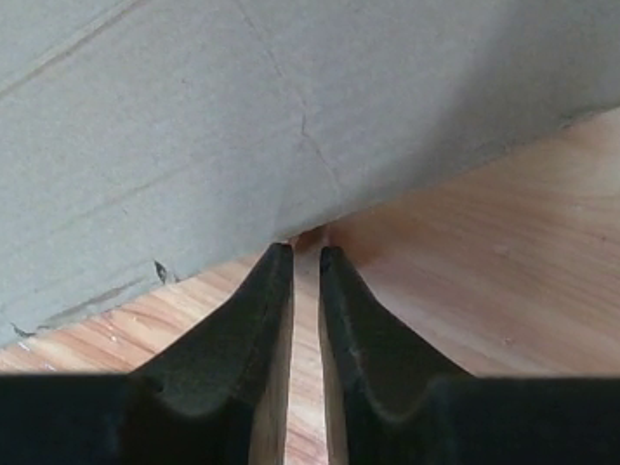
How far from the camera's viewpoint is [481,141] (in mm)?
129

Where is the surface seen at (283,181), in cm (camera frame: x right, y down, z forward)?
(-0.6, -1.1, 14.5)

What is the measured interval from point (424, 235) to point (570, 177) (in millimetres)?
32

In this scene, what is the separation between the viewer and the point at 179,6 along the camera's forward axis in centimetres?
13.3

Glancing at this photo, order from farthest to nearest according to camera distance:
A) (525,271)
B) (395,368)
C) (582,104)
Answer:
1. (525,271)
2. (582,104)
3. (395,368)

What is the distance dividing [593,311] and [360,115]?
63 mm

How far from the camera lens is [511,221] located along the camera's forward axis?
0.448 ft

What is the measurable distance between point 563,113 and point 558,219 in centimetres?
2.2

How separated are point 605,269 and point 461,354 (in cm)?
3.8

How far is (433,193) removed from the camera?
13.8cm

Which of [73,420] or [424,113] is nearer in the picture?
[73,420]

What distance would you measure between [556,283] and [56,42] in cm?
11.9

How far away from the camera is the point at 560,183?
5.12 inches

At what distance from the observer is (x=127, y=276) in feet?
0.560

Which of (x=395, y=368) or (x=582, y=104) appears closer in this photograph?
(x=395, y=368)

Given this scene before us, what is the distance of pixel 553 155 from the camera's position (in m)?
0.128

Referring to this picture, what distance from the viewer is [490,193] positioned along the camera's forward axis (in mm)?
135

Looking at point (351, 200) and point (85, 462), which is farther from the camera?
point (351, 200)

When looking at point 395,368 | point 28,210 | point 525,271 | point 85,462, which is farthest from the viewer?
point 28,210

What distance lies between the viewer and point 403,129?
5.21 inches

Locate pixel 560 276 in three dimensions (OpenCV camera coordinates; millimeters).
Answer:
(51, 9, 140)

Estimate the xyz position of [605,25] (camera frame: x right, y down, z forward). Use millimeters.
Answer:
(51, -36, 113)
